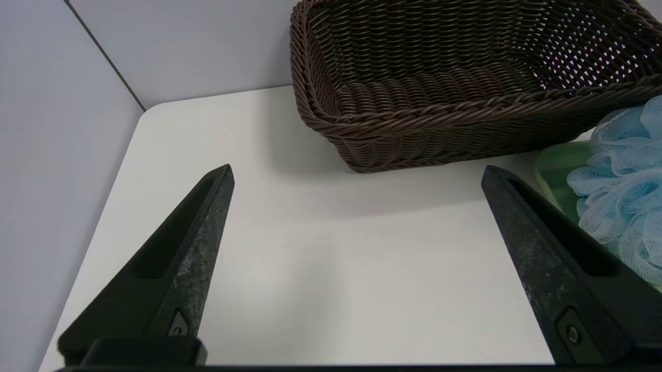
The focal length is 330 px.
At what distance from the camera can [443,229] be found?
0.289 m

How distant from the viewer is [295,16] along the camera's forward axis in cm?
32.2

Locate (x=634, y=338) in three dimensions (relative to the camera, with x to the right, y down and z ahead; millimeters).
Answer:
(56, 28, 60)

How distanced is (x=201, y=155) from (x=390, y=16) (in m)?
0.257

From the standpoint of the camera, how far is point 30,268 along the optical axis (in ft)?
0.874

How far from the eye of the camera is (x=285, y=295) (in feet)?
0.888

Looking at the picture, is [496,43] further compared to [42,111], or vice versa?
[496,43]

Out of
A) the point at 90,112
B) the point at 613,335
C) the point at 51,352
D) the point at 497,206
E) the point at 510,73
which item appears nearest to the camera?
the point at 613,335

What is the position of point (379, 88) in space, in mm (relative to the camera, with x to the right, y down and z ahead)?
(61, -113, 393)

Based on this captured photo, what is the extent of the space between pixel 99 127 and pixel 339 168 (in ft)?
0.878

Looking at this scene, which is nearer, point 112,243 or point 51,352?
point 51,352

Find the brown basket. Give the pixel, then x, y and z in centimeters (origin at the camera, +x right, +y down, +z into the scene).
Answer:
(361,128), at (2.4, -3.9, 23.6)

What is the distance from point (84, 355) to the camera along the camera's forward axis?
0.059 metres

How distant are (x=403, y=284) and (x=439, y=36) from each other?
10.95 inches

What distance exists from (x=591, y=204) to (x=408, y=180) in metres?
0.142

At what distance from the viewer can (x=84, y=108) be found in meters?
0.345

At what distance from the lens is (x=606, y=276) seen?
74 mm

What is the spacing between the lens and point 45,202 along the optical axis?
11.29 inches
